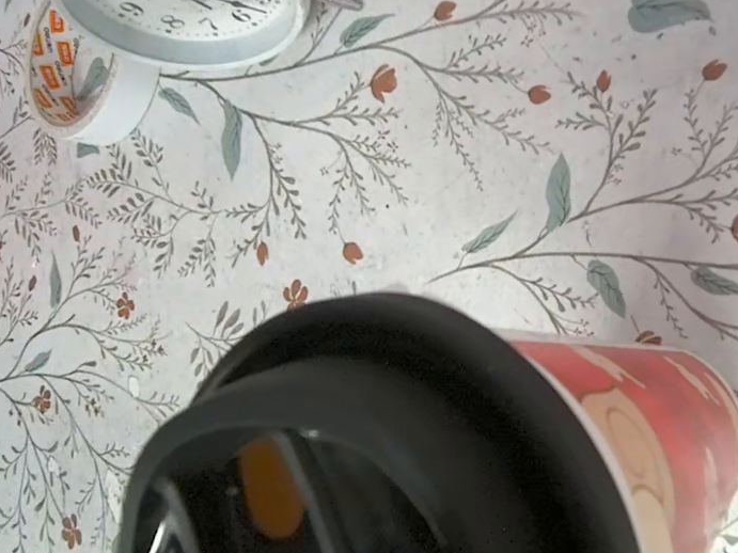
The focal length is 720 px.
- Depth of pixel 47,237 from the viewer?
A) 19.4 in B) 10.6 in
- A
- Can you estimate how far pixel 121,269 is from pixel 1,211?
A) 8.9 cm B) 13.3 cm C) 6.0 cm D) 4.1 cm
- B
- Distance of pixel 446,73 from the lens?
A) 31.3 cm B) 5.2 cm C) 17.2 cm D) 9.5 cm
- A
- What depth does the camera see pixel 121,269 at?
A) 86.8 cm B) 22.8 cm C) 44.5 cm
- C
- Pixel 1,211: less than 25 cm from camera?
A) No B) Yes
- A
